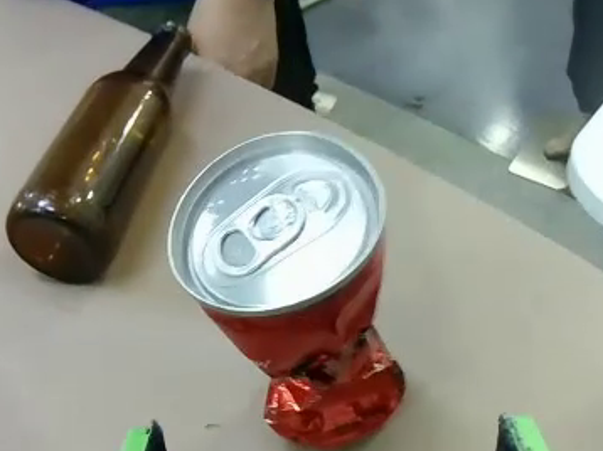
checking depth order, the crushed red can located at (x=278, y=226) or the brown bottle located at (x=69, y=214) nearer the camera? The crushed red can
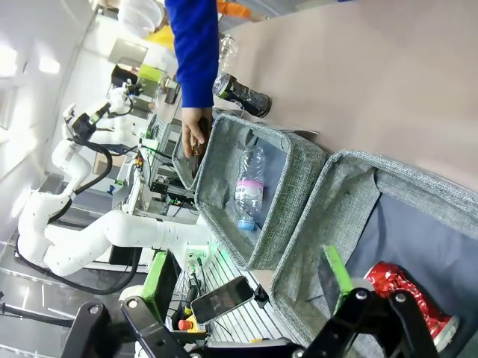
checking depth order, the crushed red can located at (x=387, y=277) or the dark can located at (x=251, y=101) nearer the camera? The crushed red can
